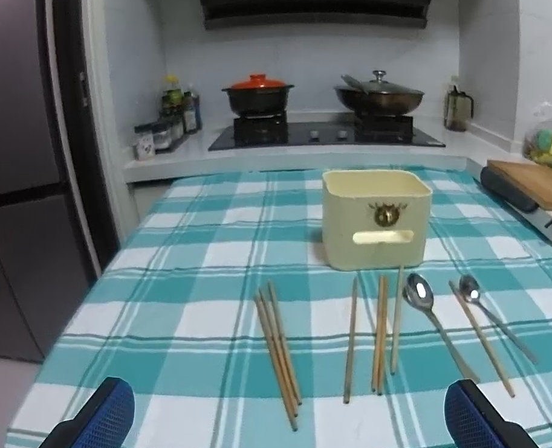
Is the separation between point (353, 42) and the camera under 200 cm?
yes
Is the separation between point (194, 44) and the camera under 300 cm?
yes
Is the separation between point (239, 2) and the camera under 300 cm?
yes
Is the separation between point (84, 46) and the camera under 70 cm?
no
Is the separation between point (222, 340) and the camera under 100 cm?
yes
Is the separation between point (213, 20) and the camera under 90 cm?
no
